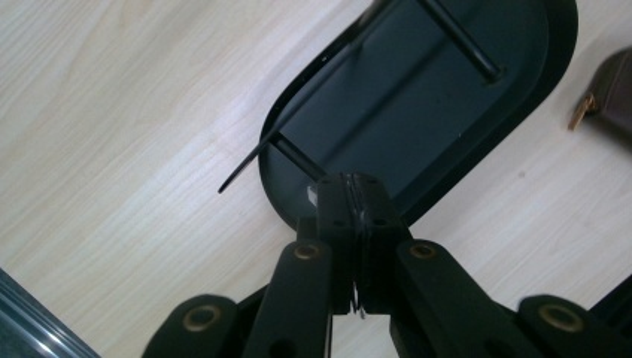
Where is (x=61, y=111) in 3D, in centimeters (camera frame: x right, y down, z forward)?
(-21.8, -5.8, 27.6)

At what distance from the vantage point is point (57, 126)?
0.277 metres

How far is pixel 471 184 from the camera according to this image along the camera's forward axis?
0.972ft

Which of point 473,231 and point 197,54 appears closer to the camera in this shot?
point 197,54

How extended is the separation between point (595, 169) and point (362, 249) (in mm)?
332

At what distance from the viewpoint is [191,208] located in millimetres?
288

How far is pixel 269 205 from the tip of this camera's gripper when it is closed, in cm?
18.6

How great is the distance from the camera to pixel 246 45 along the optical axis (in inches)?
10.90

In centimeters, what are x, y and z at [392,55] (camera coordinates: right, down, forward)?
(6.8, -10.6, 27.9)

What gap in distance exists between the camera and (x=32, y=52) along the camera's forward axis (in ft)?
0.888

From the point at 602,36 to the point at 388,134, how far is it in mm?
213

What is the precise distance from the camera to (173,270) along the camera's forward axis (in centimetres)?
29.3

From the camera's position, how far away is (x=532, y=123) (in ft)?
0.962

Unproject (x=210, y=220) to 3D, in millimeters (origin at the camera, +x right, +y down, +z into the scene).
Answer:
(-93, 37, 290)

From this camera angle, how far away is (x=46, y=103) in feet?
0.901

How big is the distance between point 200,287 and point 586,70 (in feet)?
1.323

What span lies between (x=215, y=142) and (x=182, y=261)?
11.3 cm

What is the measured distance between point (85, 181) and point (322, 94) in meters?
0.222

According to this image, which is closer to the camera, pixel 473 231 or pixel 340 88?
pixel 340 88

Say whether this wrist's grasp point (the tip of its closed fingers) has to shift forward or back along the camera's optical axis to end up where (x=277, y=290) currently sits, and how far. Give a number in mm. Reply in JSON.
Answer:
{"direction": "back", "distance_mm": 51}

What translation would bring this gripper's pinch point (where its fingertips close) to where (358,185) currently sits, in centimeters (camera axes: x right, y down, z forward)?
(0.5, -0.4, 0.3)

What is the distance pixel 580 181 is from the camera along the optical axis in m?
0.301

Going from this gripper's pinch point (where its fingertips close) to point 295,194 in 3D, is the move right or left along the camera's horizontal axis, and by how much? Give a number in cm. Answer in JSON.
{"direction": "left", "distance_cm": 2.7}

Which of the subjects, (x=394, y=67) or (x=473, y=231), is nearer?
(x=394, y=67)

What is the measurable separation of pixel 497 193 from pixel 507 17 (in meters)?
0.156
